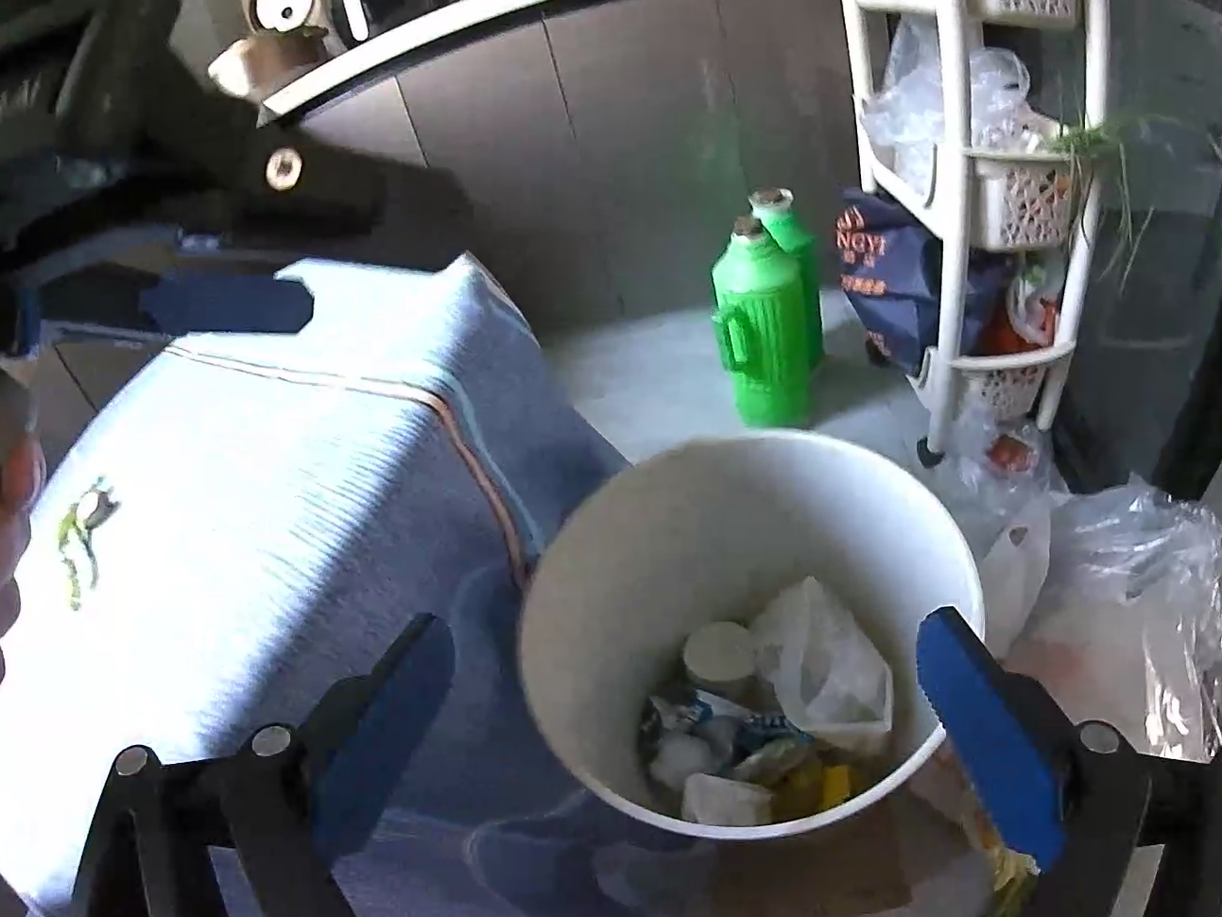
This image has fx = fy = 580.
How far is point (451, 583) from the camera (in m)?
0.208
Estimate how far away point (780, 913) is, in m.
0.315
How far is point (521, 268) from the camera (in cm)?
112.9
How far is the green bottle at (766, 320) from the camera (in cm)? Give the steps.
Actual span ≈ 13.7 cm
Endpoints: (714, 326), (804, 317)
Span in the image = √((804 - 714)² + (326 - 317)²) = 90 px
Depth = focal length · actual span / span in the image = 580 · 13.7 / 90 = 88.3 cm
